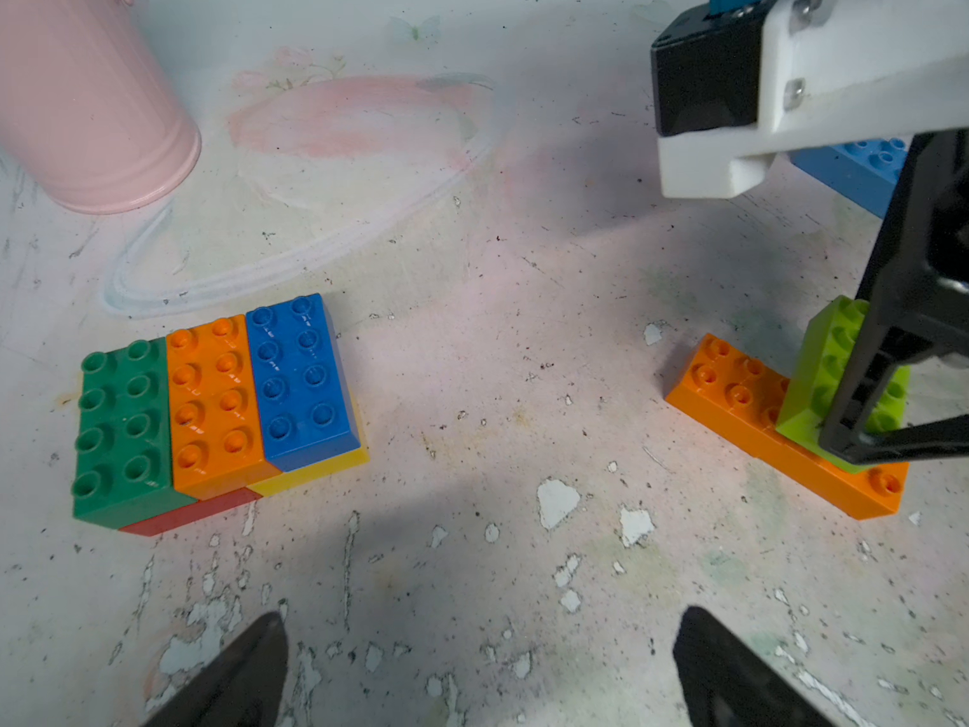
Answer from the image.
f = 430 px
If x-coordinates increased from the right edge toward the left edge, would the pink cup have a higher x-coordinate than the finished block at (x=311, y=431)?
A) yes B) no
A
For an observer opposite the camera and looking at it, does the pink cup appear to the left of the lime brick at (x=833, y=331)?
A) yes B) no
B
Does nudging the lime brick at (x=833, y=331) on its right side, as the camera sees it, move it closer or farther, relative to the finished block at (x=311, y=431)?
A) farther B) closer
B
